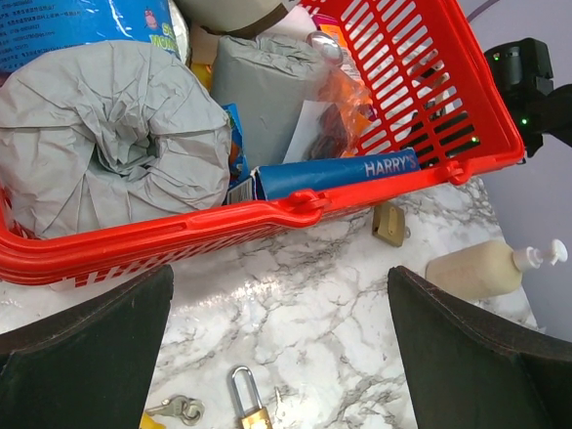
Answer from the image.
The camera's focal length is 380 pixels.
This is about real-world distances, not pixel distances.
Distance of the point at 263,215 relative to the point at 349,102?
roughly 26.3 cm
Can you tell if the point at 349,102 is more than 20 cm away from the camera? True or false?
true
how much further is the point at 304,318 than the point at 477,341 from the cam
roughly 38.7 cm
